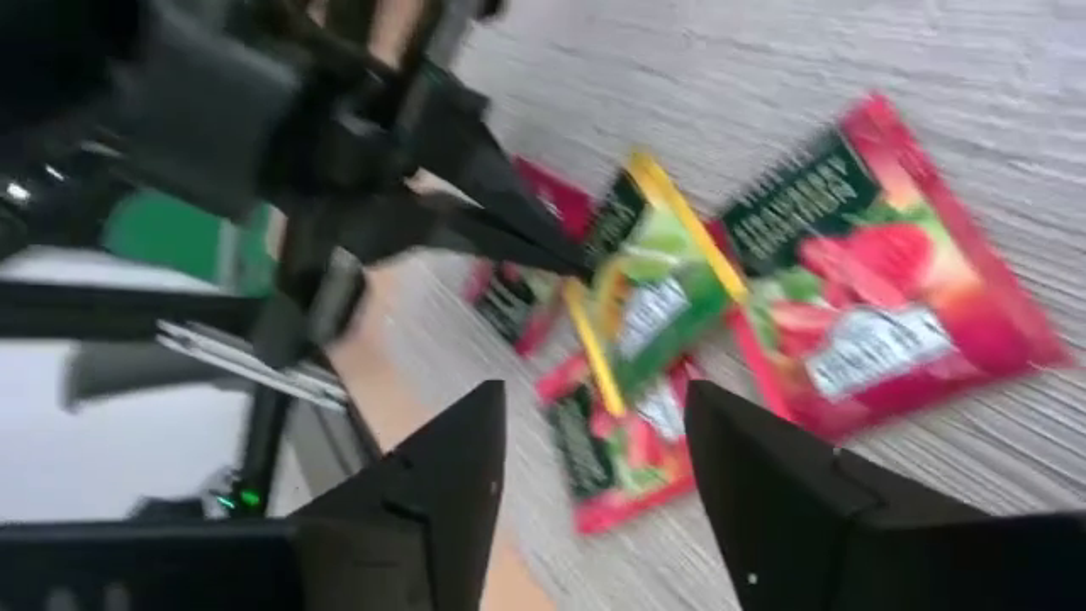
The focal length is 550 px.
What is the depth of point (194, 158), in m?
0.146
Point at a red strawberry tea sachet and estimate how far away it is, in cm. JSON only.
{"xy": [891, 319], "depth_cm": 13.6}
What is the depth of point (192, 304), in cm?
44.0
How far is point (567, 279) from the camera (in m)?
0.230
